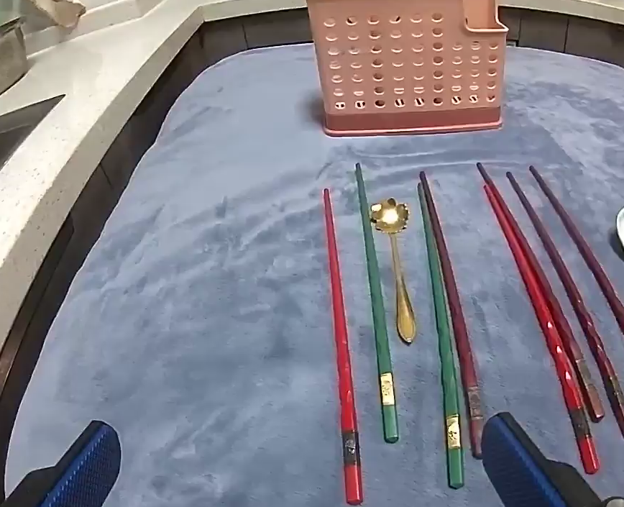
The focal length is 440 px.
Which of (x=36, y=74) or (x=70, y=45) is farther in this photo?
(x=70, y=45)

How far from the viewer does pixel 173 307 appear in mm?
293

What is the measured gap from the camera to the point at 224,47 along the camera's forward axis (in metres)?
0.86

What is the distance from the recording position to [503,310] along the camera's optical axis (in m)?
0.27

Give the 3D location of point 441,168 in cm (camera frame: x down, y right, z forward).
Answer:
(-7.5, 11.3, 37.1)

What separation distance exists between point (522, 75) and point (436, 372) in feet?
1.46

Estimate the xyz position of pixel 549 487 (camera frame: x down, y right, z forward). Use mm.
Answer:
(47, 50, 73)

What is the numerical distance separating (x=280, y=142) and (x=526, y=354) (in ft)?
1.00

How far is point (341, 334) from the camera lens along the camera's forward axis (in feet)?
0.87

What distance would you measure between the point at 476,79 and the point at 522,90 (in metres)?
0.13

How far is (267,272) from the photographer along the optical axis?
307 millimetres

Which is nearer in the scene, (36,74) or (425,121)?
(425,121)

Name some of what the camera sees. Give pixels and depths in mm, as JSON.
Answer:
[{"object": "gold spoon", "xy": [397, 262], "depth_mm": 303}, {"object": "pink perforated utensil holder", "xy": [409, 63], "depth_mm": 373}, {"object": "blue cloth", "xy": [223, 341], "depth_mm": 270}]

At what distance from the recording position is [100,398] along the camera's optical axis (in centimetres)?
25.0

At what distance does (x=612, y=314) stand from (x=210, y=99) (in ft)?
1.65

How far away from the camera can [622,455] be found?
7.29 inches

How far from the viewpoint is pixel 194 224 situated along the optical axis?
355 millimetres

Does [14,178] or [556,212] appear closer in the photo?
[556,212]
